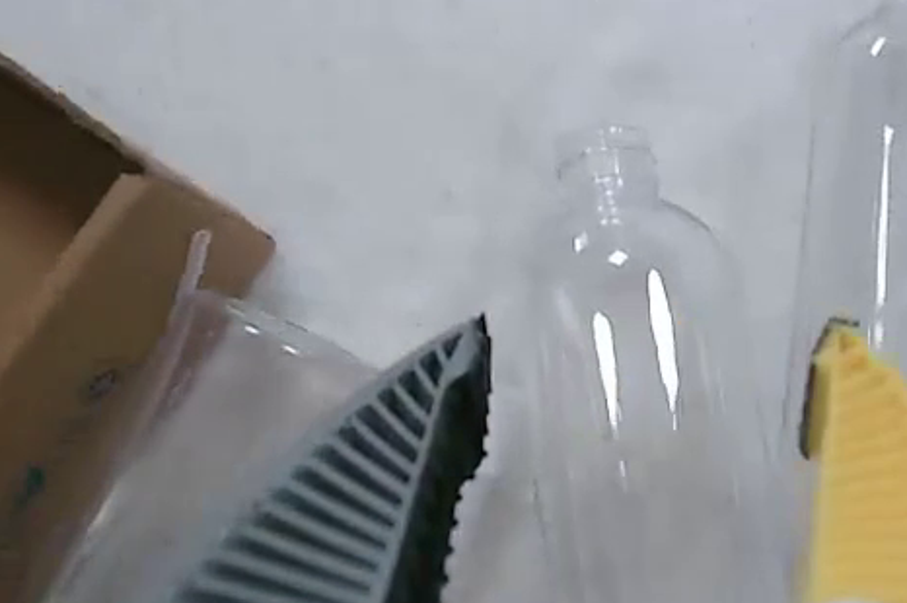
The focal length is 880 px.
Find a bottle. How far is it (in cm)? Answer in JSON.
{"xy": [649, 450], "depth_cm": 19.0}
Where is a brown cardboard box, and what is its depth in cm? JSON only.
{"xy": [18, 174], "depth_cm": 24.9}
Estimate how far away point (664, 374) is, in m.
0.194
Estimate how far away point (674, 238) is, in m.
0.204
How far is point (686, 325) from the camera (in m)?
0.196
